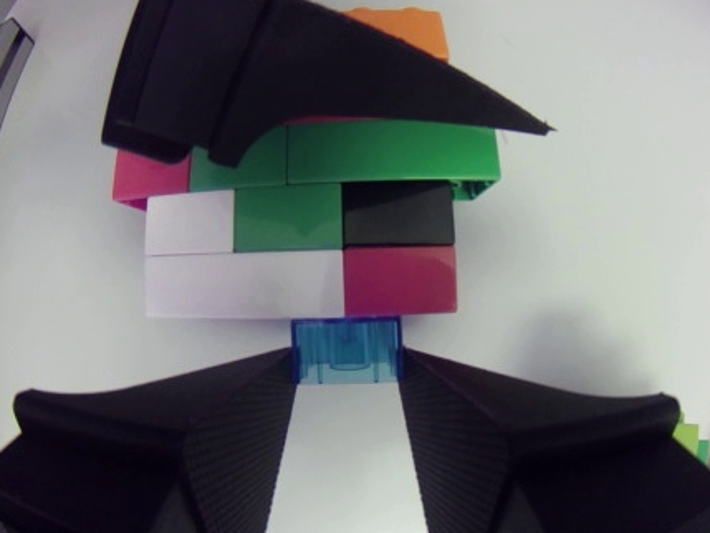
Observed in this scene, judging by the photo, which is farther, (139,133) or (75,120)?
(75,120)

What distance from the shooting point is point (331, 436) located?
0.13m

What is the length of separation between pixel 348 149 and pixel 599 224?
0.397 ft

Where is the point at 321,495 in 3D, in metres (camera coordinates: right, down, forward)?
(-0.012, 0.086, 0.122)

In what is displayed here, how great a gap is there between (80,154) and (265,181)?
0.14 meters

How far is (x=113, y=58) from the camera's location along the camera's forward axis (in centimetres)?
17.2

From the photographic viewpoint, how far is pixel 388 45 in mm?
57

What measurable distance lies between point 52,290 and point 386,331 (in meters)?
0.16

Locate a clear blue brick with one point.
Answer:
[346, 338]

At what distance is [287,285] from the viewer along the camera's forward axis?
10.3 cm

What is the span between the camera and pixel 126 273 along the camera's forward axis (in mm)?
142

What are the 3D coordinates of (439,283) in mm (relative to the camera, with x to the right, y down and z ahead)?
(23, 5, 103)

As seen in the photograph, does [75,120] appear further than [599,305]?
Yes

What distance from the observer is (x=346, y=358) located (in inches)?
3.99

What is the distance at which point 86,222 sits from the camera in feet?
0.48

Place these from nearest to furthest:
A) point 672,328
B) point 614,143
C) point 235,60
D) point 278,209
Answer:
point 235,60 < point 278,209 < point 672,328 < point 614,143

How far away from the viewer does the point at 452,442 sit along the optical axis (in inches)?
2.41
